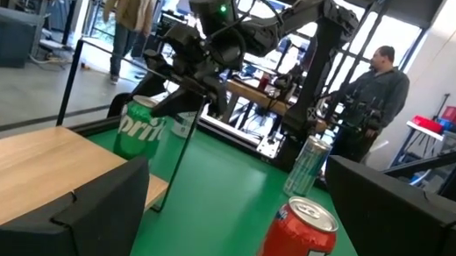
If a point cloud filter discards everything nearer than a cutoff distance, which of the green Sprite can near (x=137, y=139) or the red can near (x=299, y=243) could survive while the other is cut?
the green Sprite can

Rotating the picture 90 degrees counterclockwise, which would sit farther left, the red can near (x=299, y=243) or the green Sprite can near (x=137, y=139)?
the green Sprite can

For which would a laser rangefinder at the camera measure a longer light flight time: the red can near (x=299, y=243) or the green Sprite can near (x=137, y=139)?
the green Sprite can

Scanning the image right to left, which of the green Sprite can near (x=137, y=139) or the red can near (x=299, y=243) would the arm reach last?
the green Sprite can

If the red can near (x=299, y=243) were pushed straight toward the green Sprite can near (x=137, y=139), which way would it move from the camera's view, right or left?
left

